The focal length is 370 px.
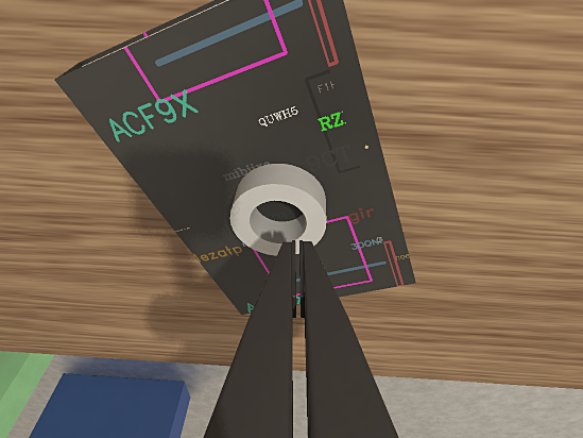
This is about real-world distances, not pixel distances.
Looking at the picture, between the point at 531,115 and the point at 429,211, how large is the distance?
0.261 feet

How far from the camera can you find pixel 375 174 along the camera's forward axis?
0.202 m

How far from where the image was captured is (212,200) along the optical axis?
0.724ft

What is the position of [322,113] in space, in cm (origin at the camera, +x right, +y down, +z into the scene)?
(1.5, -5.2, 18.0)

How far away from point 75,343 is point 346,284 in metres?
0.316

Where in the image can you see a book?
(249, 117)

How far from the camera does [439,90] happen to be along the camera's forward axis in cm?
19.4

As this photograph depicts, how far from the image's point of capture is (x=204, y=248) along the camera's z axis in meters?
0.249

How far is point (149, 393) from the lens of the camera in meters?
2.219

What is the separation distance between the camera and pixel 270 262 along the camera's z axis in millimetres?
254

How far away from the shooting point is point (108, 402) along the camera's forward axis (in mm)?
2177

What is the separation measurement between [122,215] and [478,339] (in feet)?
1.088

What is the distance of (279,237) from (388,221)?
6.7 centimetres

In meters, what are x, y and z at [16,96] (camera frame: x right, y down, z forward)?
(-0.158, -0.070, 0.210)

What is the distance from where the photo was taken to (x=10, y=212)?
0.890 feet
